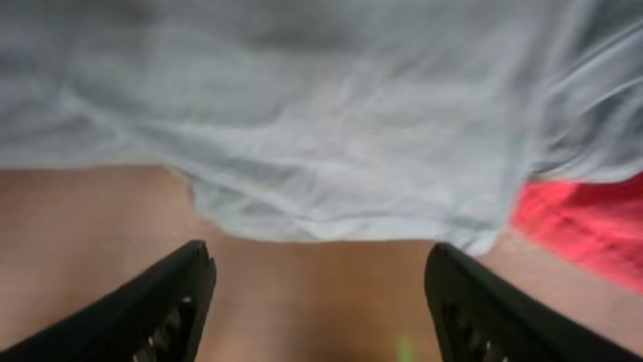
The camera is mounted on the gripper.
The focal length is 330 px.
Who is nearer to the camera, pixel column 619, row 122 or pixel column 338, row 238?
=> pixel column 619, row 122
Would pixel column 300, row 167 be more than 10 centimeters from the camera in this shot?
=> yes
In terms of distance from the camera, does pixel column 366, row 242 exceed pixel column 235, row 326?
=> no
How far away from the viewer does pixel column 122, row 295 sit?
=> 7.0 centimeters
